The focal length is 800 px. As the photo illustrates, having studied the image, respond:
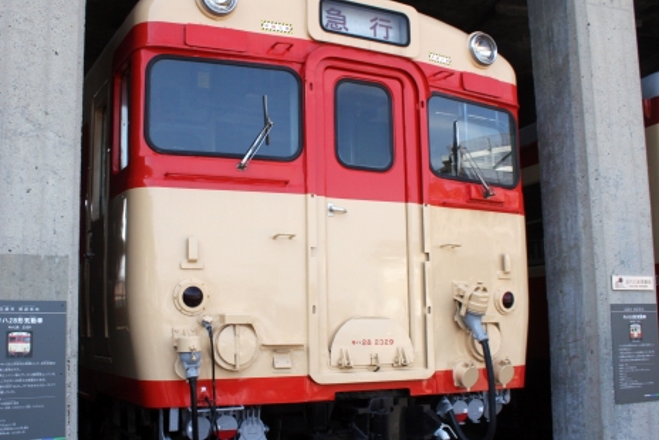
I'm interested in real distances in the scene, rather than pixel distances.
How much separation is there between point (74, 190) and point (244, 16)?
1.70m

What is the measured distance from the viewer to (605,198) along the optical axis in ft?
19.8

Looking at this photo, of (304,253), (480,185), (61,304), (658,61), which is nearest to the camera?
(61,304)

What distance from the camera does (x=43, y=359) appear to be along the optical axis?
3.96m

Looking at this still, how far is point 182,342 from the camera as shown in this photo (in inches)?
176

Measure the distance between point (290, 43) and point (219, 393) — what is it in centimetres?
228

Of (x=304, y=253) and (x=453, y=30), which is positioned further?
(x=453, y=30)

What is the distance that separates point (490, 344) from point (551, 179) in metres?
1.52

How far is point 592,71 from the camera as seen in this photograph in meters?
6.18

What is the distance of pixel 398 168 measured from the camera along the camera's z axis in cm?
555

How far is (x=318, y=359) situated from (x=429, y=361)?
82 cm

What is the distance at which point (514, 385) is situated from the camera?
578 cm

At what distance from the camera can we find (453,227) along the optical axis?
225 inches

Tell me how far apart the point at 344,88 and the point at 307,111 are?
0.37 m

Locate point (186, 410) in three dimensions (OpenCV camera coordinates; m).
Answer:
(-0.84, 1.13, 4.71)

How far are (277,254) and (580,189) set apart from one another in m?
2.48

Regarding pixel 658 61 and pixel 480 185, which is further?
pixel 658 61

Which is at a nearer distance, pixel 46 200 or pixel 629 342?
pixel 46 200

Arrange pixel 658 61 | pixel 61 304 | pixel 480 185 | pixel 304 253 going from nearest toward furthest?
pixel 61 304
pixel 304 253
pixel 480 185
pixel 658 61

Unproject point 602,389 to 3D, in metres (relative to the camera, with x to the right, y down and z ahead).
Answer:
(1.94, 1.21, 5.82)

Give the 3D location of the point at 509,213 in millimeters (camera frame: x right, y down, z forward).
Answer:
(1341, -47, 6104)

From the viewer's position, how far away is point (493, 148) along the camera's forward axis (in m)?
6.17

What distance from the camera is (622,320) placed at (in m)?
5.96
